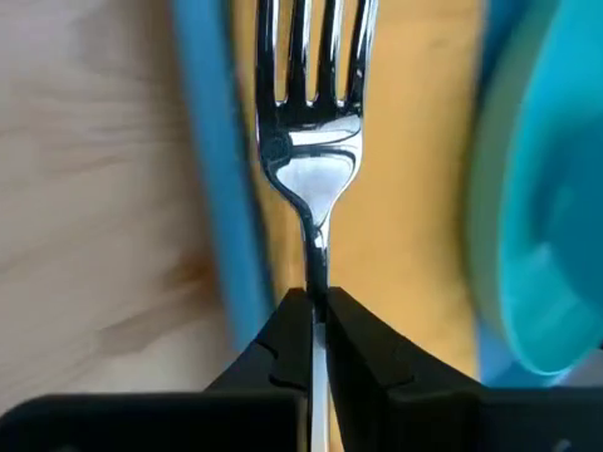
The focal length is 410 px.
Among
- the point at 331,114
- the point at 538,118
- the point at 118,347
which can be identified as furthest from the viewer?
the point at 538,118

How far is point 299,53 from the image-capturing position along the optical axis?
0.294 feet

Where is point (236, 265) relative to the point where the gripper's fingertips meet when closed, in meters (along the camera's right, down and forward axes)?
(-0.022, -0.008, 0.015)

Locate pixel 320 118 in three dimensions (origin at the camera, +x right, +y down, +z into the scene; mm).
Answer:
(4, -25, 94)

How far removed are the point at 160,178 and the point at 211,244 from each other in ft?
0.10

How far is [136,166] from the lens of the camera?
0.385ft

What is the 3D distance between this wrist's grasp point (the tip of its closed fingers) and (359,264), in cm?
6.6

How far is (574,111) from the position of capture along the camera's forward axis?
0.24 metres

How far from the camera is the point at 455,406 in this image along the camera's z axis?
40 mm

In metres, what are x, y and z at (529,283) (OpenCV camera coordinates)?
(0.139, 0.035, 0.257)

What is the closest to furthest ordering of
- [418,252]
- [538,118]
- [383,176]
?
[383,176] → [418,252] → [538,118]

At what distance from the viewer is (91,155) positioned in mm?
109

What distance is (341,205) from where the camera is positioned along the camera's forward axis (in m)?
0.16

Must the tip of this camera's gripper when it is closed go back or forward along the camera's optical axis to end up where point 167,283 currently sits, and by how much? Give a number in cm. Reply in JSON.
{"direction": "forward", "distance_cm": 2.2}

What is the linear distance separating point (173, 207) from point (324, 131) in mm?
58

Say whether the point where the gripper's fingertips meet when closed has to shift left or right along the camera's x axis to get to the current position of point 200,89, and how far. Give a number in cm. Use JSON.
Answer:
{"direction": "left", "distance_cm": 2.9}

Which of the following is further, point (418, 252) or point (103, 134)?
point (418, 252)

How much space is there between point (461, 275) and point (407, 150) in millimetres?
86

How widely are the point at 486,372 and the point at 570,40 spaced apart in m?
0.20

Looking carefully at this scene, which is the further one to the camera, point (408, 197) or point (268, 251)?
point (408, 197)

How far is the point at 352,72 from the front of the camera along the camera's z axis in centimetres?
9.5

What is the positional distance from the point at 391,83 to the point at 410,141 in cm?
2.6

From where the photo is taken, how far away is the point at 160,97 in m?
0.12

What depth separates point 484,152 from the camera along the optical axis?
189 millimetres

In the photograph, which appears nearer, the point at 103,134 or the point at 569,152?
the point at 103,134

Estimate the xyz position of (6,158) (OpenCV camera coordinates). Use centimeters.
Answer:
(-7.5, -1.7, 9.8)

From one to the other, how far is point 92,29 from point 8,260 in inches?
2.56
